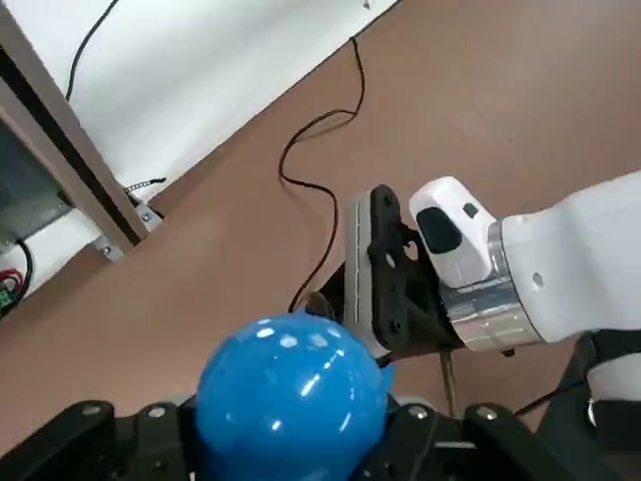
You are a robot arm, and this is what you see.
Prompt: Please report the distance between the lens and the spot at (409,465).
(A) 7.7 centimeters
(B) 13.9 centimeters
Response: A

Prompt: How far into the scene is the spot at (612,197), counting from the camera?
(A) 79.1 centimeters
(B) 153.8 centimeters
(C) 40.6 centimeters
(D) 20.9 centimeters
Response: D

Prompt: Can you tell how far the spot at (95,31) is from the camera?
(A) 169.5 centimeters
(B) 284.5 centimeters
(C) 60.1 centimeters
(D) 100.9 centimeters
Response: C

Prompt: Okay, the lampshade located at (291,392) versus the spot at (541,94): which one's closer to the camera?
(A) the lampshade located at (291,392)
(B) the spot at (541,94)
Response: A

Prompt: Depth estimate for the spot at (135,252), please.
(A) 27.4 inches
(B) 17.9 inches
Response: B

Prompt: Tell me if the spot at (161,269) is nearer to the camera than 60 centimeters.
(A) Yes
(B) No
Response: A

